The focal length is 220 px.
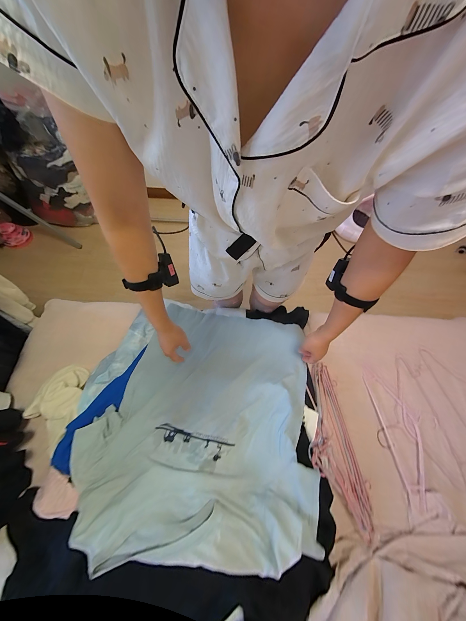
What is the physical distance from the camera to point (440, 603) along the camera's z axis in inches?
19.24

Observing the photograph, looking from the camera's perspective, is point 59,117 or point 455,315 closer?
point 59,117

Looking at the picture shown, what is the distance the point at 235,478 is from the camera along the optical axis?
49.9 cm

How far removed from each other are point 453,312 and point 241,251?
5.532 feet

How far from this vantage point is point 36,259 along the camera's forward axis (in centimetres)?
163.5

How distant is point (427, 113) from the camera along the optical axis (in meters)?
0.17

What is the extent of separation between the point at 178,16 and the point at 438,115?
0.19 m

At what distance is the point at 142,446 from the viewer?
532mm

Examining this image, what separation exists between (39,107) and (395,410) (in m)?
2.29

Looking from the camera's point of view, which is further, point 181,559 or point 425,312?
point 425,312

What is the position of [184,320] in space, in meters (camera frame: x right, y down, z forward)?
(-0.179, 0.037, 0.804)

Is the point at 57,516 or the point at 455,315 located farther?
the point at 455,315

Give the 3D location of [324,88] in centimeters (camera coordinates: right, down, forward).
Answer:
(6.3, -15.2, 15.1)

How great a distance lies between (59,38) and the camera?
14.4cm

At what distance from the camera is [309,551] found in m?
0.46

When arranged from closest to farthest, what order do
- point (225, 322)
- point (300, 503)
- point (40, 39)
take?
point (40, 39) < point (300, 503) < point (225, 322)

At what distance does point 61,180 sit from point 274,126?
1769mm

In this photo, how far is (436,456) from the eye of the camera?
682 millimetres

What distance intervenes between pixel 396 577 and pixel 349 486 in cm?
17.0

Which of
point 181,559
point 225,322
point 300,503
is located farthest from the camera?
point 225,322

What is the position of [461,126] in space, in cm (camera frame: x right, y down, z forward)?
(15.9, -12.9, 15.4)

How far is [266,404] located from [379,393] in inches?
17.73

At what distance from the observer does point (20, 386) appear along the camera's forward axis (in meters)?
0.70
